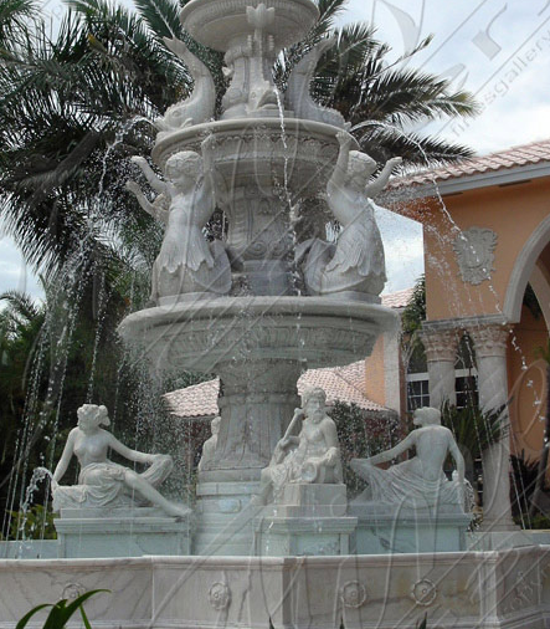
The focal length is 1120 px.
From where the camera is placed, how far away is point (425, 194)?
55.5 feet

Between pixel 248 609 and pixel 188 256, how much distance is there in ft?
10.3

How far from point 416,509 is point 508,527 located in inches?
261

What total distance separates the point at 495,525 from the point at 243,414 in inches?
262

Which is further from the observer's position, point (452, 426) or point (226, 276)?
point (452, 426)

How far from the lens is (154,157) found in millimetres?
9948

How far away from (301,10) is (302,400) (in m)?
3.76

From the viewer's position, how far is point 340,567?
21.6 ft

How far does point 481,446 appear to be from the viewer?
49.1 ft

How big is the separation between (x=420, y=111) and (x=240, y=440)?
31.2ft

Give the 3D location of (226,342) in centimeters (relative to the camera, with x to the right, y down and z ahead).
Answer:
(-37, 21, 859)

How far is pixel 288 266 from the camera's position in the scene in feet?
31.1

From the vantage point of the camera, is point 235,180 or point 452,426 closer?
point 235,180

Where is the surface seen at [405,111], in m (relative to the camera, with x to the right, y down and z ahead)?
(2.01, -3.13, 17.16)

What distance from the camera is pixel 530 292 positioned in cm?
2199

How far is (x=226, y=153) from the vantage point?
922cm

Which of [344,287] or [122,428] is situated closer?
[344,287]

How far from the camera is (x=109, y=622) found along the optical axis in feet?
22.7

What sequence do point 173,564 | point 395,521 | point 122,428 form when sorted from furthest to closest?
point 122,428, point 395,521, point 173,564

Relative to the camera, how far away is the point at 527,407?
23.5 m

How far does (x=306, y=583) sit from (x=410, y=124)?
1201 centimetres

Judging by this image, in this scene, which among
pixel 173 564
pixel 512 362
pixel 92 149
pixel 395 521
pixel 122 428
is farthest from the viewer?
pixel 512 362

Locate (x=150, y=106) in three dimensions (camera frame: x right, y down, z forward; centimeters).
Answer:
(-178, -299, 1590)
